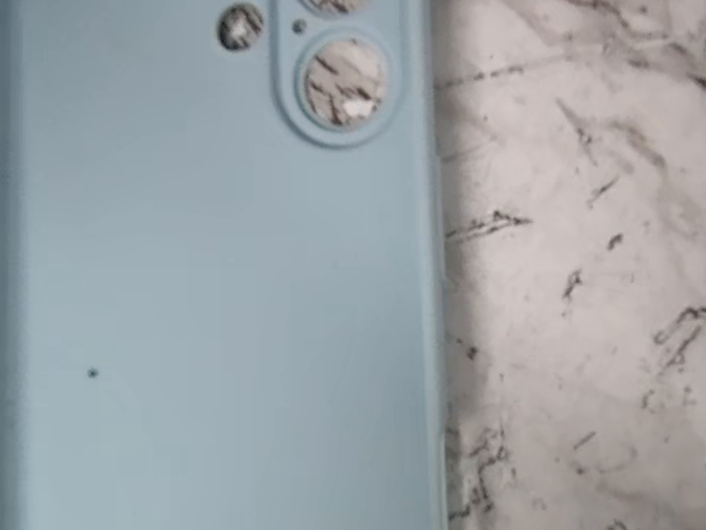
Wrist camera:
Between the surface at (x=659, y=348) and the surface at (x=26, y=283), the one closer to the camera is the surface at (x=659, y=348).
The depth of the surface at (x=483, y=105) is 11.8 cm.
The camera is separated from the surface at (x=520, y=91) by 11.7 cm.
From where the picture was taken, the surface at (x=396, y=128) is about 12.1 cm away.
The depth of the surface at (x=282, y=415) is 11.7 cm.
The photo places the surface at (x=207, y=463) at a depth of 11.9 cm.
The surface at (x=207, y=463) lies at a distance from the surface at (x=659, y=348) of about 7.4 cm.
